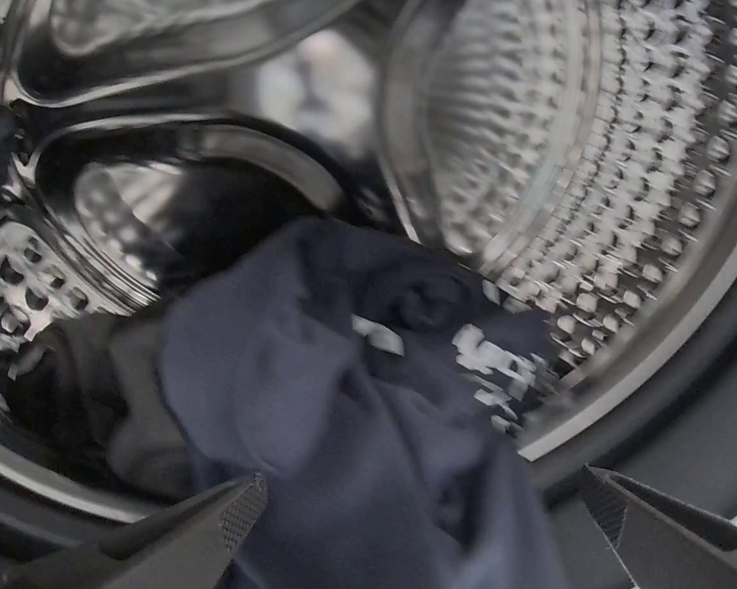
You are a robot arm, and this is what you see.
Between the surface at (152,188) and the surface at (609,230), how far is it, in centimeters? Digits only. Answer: 37.4
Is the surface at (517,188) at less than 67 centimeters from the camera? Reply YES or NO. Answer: YES
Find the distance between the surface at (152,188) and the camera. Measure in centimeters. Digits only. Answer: 23.2
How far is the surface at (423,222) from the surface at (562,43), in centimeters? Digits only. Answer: 22.6
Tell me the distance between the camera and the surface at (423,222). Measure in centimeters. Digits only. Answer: 28.6
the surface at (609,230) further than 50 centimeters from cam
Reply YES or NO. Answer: NO
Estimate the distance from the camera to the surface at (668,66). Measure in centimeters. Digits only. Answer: 16.4
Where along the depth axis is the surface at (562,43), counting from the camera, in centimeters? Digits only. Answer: 24.2
